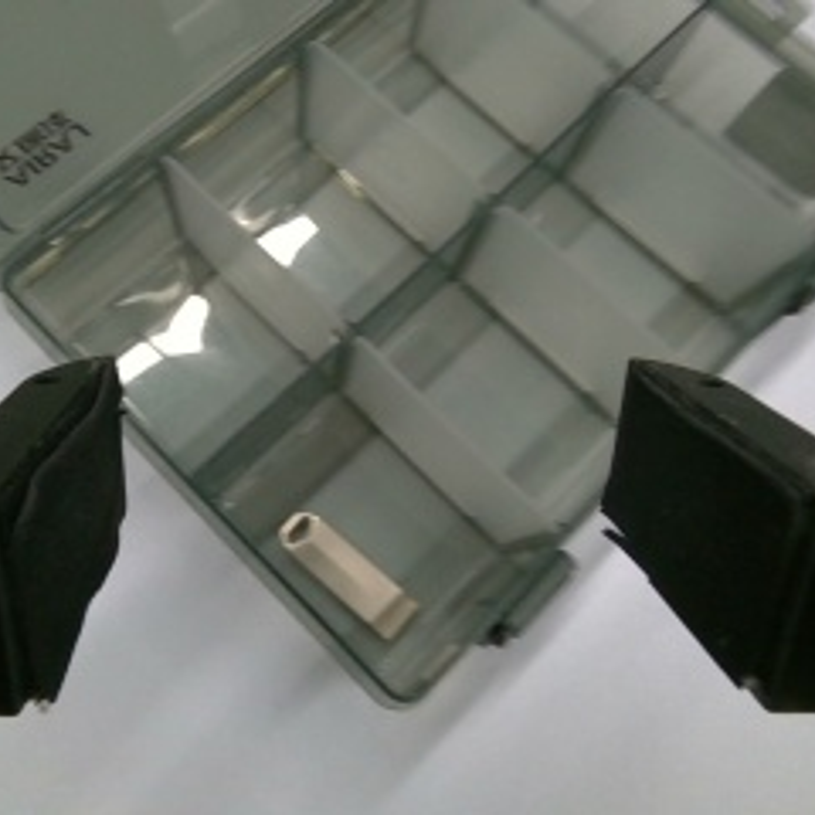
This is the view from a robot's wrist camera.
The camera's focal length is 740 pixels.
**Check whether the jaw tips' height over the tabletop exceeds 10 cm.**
Nope.

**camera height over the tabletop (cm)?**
19

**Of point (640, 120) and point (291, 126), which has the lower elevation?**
point (291, 126)

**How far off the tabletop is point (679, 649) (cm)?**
0

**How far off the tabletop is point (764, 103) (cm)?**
2

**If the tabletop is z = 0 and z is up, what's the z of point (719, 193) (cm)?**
4

